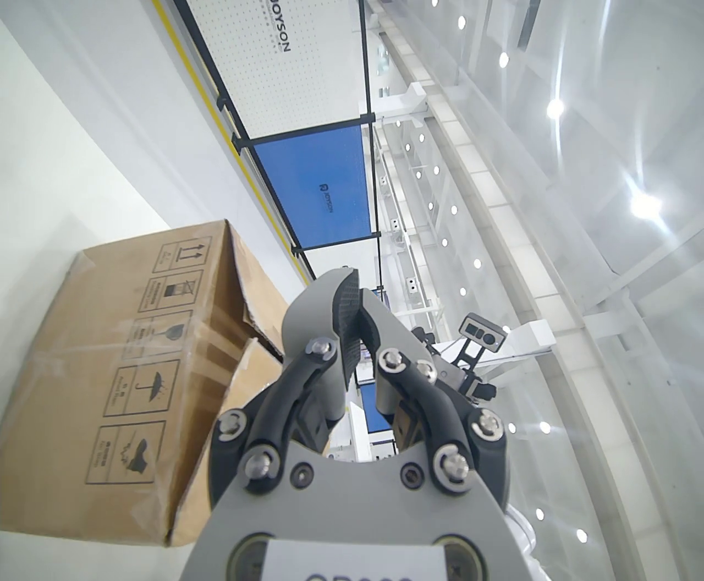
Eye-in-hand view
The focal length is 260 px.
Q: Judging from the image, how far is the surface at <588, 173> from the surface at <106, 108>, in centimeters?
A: 583.2 cm
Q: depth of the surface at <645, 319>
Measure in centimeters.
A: 392.7 cm
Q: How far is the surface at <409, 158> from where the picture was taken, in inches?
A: 297.7 in
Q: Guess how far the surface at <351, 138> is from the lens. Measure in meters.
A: 2.223 m
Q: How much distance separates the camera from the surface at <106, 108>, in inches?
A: 38.3 in
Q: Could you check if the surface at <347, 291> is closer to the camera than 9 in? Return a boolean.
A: true
